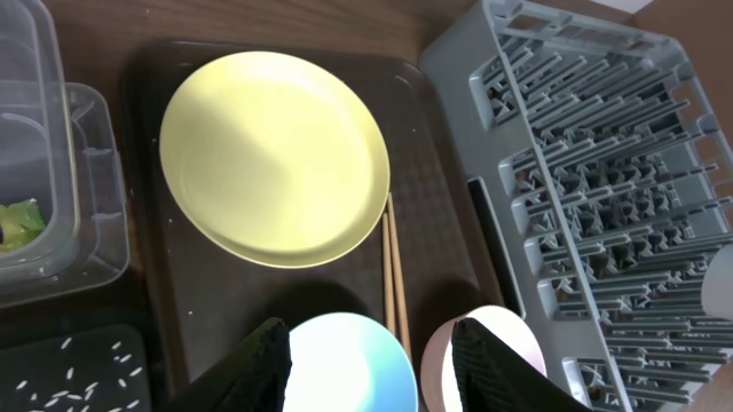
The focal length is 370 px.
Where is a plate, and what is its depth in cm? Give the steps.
Pixel: (276, 160)
Opposite edges: (191, 75), (358, 243)
Size in the image = √((358 − 191)² + (243 − 75)²) = 237 px
Actual size ≈ 18.2 cm
Depth = focal length × actual size ÷ size in the image = 370 × 18.2 ÷ 237 = 28.4 cm
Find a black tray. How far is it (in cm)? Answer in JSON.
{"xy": [218, 293], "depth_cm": 26.5}
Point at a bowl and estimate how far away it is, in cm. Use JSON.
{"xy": [352, 375], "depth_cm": 29.1}
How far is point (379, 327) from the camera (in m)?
0.268
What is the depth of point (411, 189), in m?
0.375
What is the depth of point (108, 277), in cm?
23.5
